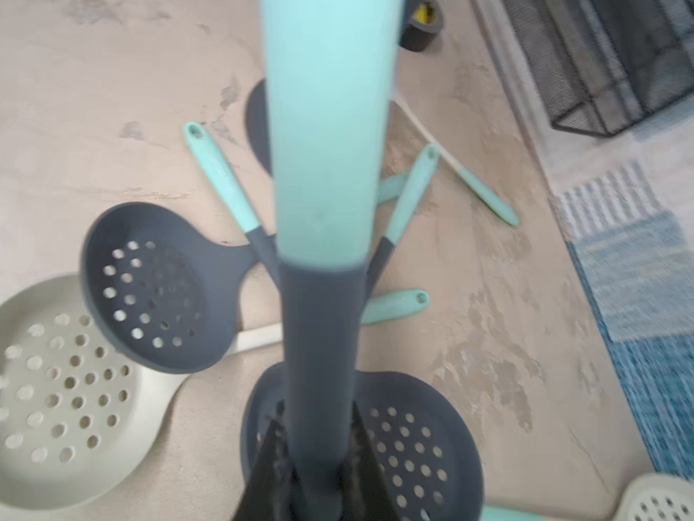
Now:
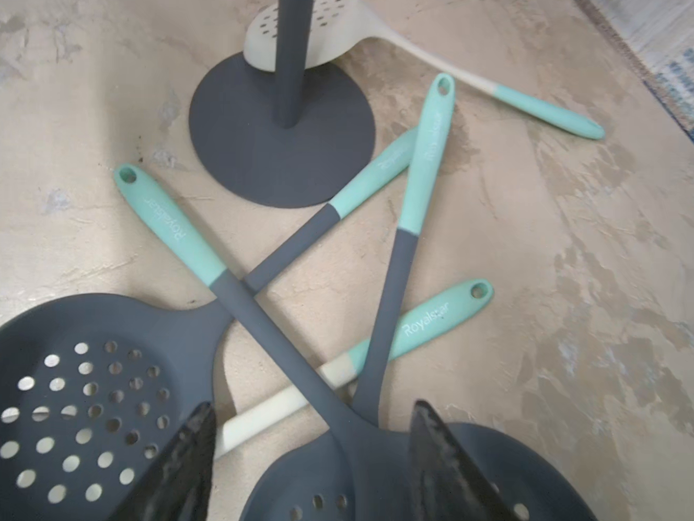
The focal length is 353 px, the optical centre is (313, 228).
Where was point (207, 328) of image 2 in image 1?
[236, 263]
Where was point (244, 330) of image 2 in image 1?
[265, 272]
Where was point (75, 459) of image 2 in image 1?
[147, 317]
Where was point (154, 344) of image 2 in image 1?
[199, 261]
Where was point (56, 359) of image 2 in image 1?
[135, 245]
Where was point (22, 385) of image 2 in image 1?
[115, 254]
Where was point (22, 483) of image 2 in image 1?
[117, 317]
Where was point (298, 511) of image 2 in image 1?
[285, 403]
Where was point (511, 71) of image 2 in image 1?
[470, 159]
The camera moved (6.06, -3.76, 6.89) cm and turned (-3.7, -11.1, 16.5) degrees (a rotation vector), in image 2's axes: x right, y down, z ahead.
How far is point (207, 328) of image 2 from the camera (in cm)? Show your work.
In image 1: (236, 263)
Lens distortion: small
Corrected for the turn = (236, 263) rotated by (3.7, 11.1, -16.5) degrees = (314, 250)
Parallax in x = 314 − 207 = 107 px
Pixels from centre = 314 − 313 = 1 px
Depth = (focal length × move right − pixels from centre × move ahead) ÷ parallax = (353 × 6.06 − 1 × 6.89) ÷ 107 = (2139.18 − 6.89) ÷ 107 = 2132.29 ÷ 107 = 19.9 cm
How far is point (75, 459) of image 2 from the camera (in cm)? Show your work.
In image 1: (147, 317)
Lens distortion: small, but non-square pixels can throw off triangulation
Estimated depth ≈ 14.9 cm
